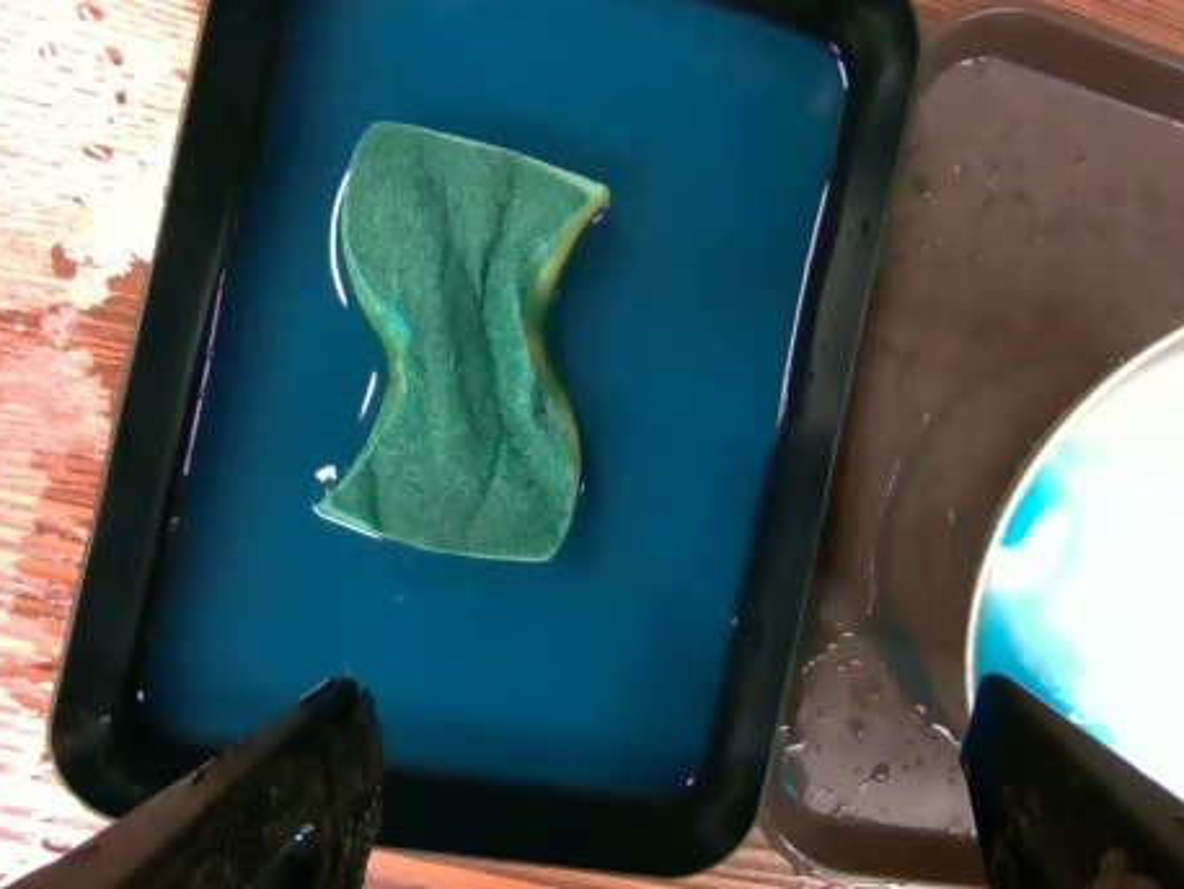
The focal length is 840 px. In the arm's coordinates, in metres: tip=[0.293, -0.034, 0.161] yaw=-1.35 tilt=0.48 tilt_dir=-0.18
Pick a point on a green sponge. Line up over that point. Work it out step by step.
Green sponge: pixel (461, 215)
Spot straight below the gripper: (566, 535)
Error right in the picture ~ -0.030 m
Error up in the picture ~ 0.088 m
Picture right, in the arm's axes = (cos(yaw), sin(yaw)) = (cos(-1.35), sin(-1.35)) = (0.219, -0.976)
Picture up, in the arm's axes = (-sin(yaw), cos(yaw)) = (0.976, 0.219)
Move = error right * picture right + error up * picture up = -0.030 * (0.219, -0.976) + 0.088 * (0.976, 0.219) = (0.079, 0.049) m
New position = tip + move = (0.293, -0.034) + (0.079, 0.049) = (0.372, 0.015) m
Distance to move = sqrt(0.079**2 + 0.049**2) = 0.093 m
Lined up before moving (within 0.02 m)? 0.093 >= 0.02, so no
